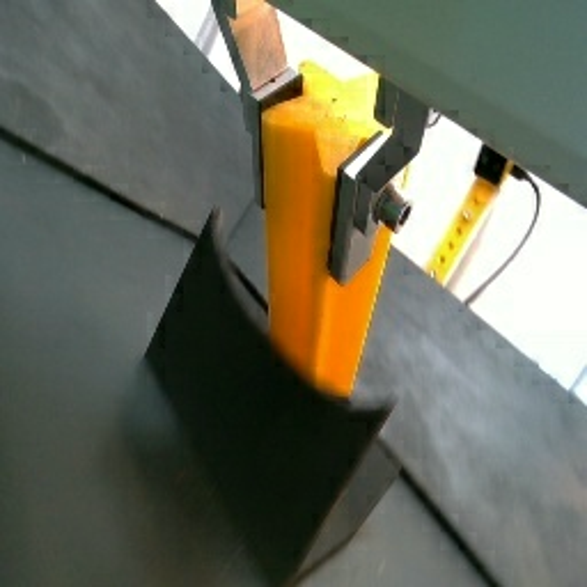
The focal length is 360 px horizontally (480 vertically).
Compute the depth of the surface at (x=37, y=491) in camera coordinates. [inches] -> Approx. 4.3 inches
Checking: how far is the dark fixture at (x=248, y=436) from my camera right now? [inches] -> Approx. 6.3 inches
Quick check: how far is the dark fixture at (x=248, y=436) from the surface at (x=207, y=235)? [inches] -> Approx. 3.2 inches
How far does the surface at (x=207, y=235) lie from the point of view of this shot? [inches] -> Approx. 7.5 inches
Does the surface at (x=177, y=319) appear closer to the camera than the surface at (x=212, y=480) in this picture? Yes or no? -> No
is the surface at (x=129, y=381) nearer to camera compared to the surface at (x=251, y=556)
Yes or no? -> No
